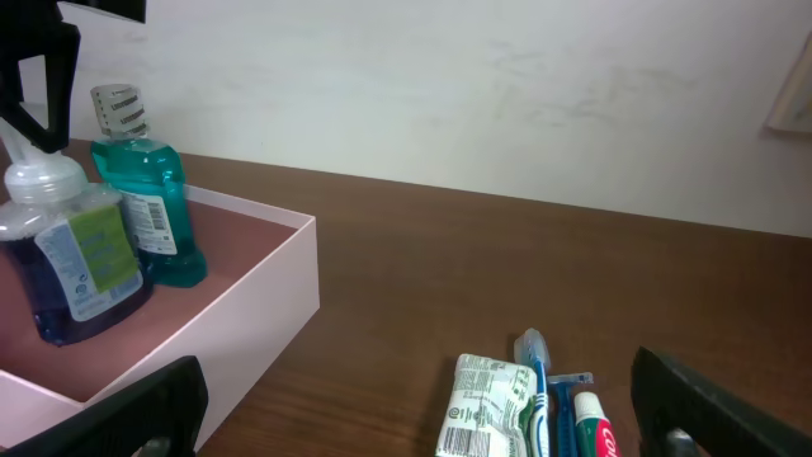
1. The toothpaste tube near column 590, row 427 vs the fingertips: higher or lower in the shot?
lower
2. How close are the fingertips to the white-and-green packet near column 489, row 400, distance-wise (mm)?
182 millimetres
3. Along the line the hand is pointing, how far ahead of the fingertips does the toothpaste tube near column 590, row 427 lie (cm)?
11.0 centimetres
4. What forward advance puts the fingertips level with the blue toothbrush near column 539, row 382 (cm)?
14.5 centimetres
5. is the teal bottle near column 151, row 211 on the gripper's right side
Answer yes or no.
no
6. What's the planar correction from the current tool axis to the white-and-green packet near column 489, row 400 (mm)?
53 millimetres right, 131 millimetres down
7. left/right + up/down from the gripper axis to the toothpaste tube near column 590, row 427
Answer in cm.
11.8 centimetres right, 15.0 centimetres down
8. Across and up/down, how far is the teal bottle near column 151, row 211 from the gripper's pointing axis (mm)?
205 millimetres left, 55 millimetres down
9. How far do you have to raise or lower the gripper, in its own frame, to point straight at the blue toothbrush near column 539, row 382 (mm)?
147 millimetres down
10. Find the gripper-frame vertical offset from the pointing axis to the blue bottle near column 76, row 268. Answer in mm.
73 millimetres down
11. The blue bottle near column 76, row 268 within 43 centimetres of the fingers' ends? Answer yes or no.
yes
